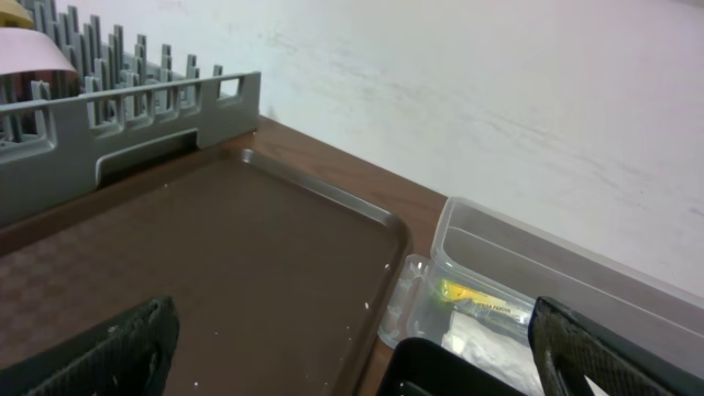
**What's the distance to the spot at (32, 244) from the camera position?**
roughly 11.5 in

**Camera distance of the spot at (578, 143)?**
roughly 20.4 in

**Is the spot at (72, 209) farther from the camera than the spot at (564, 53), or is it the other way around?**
the spot at (564, 53)

